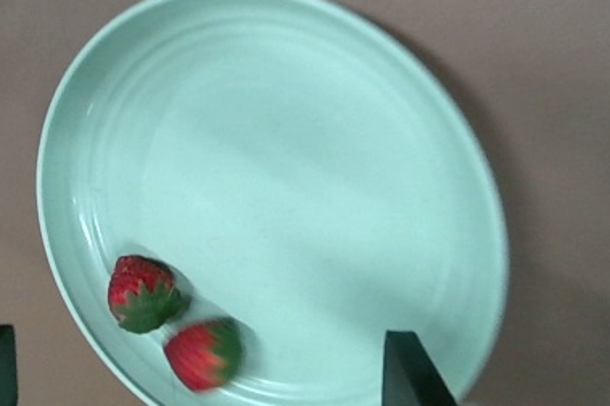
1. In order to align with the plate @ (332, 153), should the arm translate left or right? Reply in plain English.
The side of the gripper that the plate @ (332, 153) is on is the right.
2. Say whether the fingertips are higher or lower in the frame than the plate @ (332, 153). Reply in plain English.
In the frame, the fingertips appear lower than the plate @ (332, 153).
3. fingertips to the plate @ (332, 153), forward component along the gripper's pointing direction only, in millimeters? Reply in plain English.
The axial distance from the jaws to the plate @ (332, 153) is 84mm.
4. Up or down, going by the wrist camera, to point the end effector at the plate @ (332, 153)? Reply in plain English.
Seen from the hand camera, aiming at the plate @ (332, 153) calls for a shift up.
